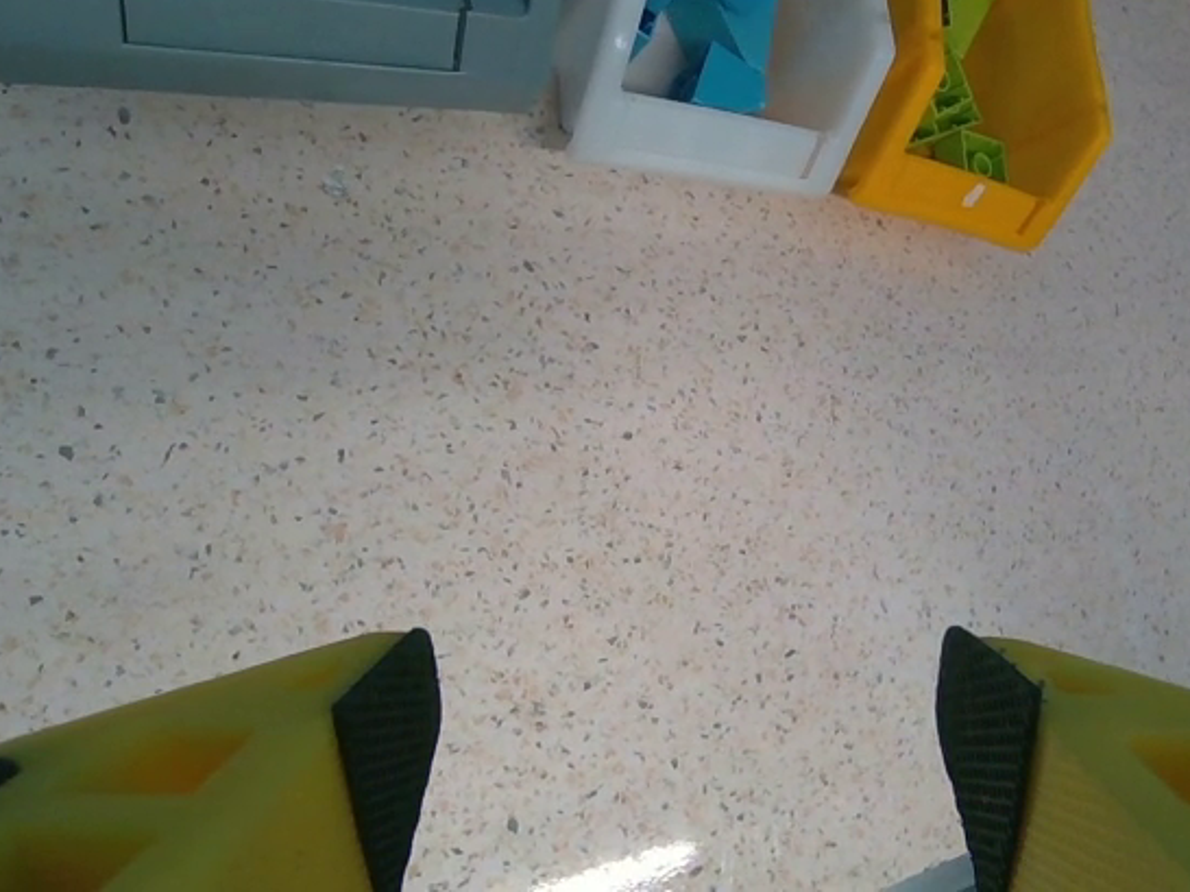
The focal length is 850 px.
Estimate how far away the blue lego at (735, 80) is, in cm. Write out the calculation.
Physical size ≈ 3.3 cm
Edges: (687, 71), (764, 86)
Size in the image = √((764 − 687)² + (86 − 71)²) = 78 px
Distance = focal length × physical size / size in the image = 850 × 3.3 / 78 = 36.0 cm
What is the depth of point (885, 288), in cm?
41.3
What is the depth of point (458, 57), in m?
0.267
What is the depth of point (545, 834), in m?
0.278
